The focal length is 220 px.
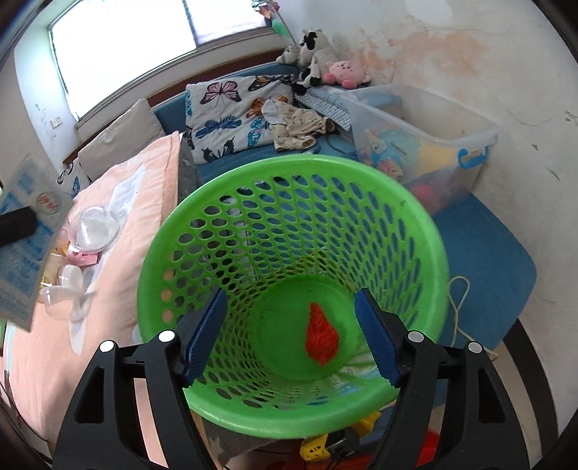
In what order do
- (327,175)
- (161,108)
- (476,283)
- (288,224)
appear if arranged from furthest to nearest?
1. (161,108)
2. (476,283)
3. (288,224)
4. (327,175)

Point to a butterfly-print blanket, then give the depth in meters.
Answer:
(231, 112), 0.988 meters

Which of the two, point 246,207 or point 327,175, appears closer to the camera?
point 327,175

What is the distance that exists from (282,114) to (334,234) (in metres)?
0.860

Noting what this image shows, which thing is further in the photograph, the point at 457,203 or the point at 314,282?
the point at 457,203

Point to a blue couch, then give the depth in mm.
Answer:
(481,245), 416 mm

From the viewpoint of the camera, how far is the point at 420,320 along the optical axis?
124 mm

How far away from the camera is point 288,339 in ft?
1.118

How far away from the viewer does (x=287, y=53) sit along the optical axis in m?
0.962

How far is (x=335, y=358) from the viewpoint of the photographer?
0.305 meters

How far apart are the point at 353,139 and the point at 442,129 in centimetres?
36.5

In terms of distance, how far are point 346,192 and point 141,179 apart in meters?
0.369

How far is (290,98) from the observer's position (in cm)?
104.0

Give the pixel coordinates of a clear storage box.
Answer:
(427, 141)

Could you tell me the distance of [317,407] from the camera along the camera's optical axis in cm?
10.6

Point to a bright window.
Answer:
(121, 46)

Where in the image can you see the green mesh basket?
[300, 202]

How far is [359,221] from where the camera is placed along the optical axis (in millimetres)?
259

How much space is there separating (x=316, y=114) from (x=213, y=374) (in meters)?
1.023

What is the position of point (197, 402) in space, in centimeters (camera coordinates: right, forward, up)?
(-5.9, 10.4, -10.8)

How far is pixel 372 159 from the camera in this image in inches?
25.39

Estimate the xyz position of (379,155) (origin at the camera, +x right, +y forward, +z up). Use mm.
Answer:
(266, 589, 233)
